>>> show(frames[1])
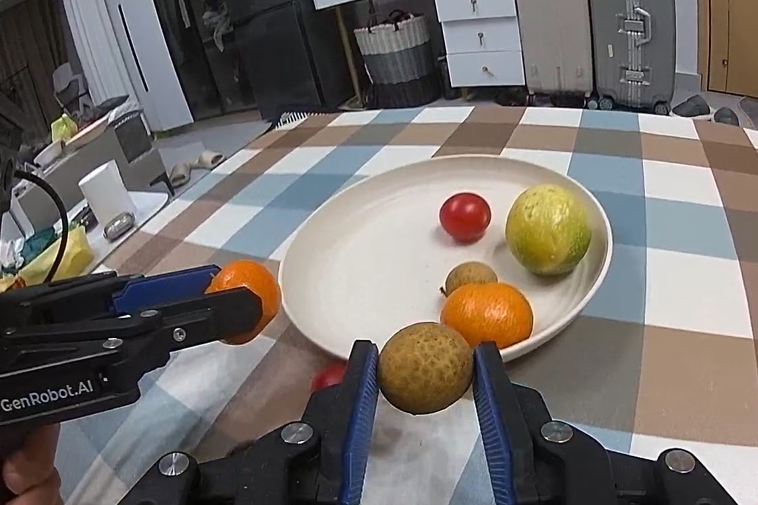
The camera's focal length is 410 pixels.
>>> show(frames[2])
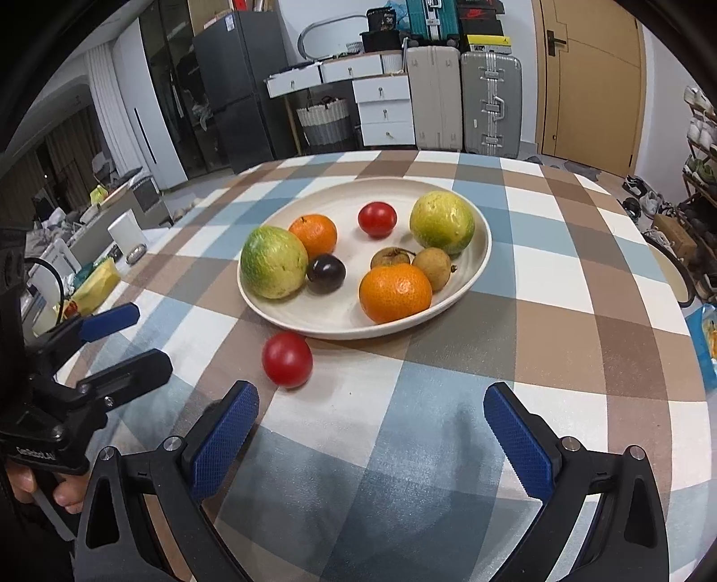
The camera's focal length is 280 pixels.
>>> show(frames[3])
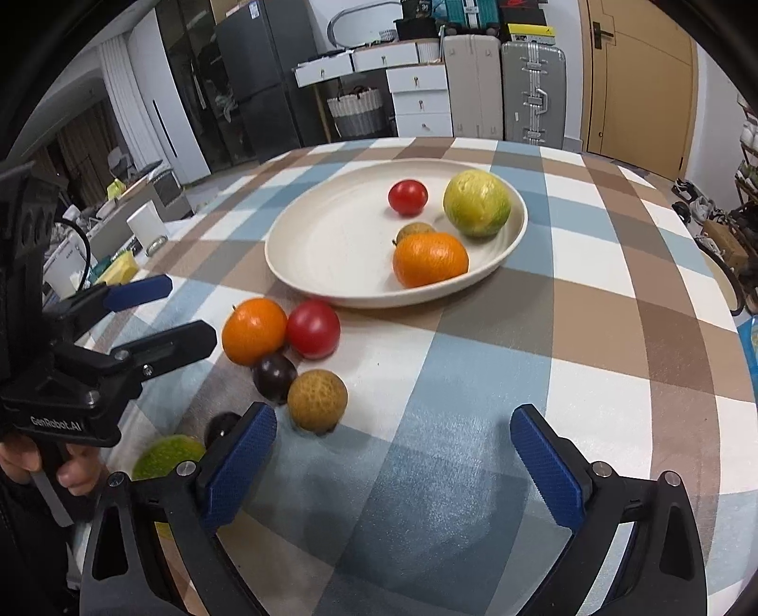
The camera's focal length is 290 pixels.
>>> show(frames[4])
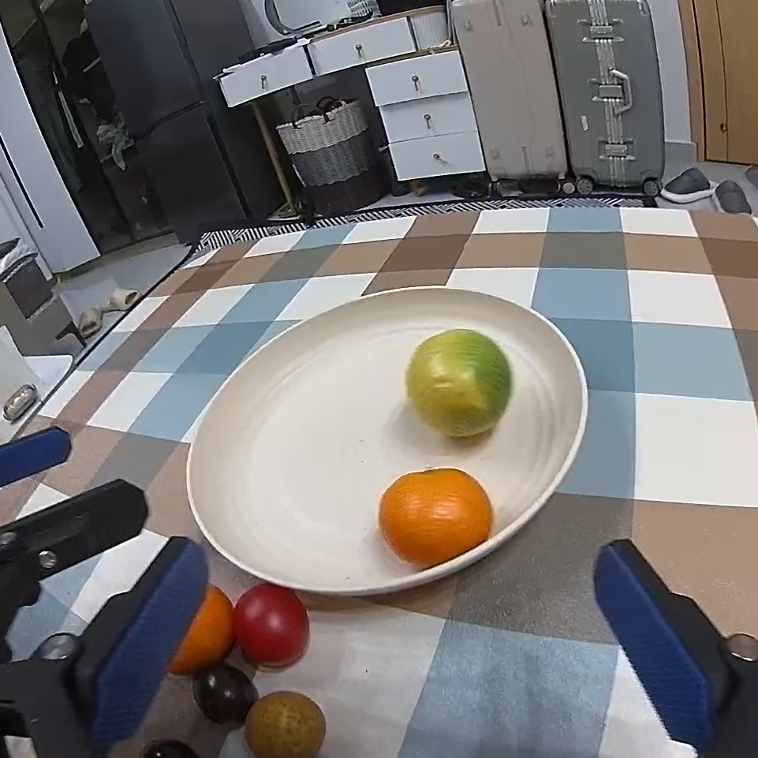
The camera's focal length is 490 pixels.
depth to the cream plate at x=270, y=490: 23 cm
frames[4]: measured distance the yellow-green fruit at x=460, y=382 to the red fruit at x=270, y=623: 12 cm
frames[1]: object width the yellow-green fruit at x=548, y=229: 5 cm
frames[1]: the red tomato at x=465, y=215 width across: 3 cm
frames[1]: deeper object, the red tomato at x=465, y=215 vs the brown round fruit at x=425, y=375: The red tomato
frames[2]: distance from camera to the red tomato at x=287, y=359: 14 cm
